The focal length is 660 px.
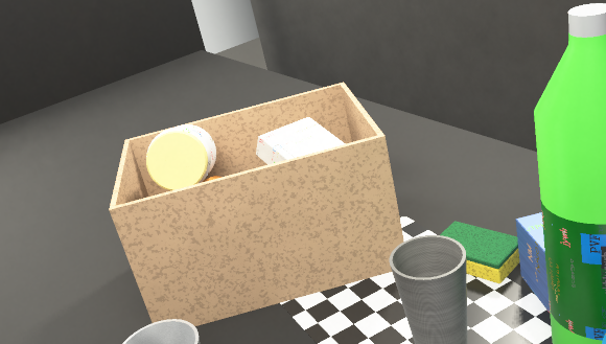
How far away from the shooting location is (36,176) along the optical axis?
129.6cm

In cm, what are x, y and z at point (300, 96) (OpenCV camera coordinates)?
(-0.4, -10.0, 87.5)

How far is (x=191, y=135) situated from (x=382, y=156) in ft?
0.706

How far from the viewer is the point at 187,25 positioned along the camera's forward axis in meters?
1.871

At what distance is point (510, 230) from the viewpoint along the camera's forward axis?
80.0 centimetres

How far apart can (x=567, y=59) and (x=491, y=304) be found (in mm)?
296

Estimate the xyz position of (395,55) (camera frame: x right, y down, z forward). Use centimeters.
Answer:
(20.8, -26.1, 148.3)

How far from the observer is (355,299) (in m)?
0.745

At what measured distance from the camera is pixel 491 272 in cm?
71.5

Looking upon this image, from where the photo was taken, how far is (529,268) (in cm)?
68.7

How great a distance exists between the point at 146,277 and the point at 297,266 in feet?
0.548

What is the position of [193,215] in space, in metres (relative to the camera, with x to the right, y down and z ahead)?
(-0.117, 0.047, 0.705)

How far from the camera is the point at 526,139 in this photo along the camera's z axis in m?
1.252

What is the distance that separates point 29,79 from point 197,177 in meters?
1.134

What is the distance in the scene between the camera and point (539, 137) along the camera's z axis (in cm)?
52.3

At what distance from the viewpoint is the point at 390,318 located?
70.6cm
